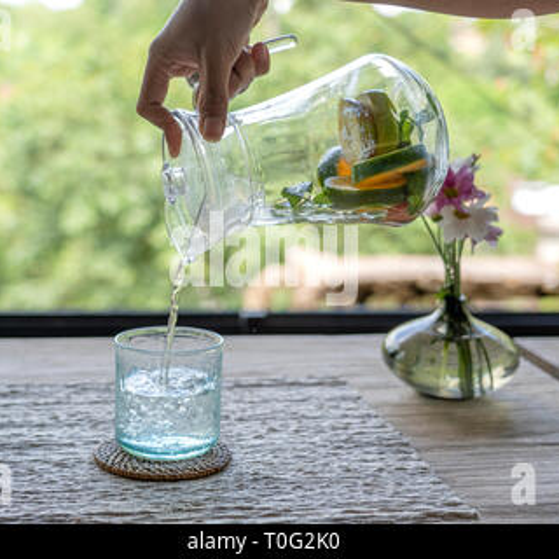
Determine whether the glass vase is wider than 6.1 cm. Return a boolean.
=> true
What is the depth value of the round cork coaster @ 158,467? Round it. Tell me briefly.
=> That's 105 cm.
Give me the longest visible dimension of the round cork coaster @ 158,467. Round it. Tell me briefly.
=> close to 10 cm
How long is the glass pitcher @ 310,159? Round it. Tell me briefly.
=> It's 22 cm long.
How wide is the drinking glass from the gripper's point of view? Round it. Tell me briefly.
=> About 8 cm across.
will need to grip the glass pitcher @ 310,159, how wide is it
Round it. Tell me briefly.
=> Looks like 10 cm.
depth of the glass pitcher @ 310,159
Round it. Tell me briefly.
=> I'd estimate 107 cm.
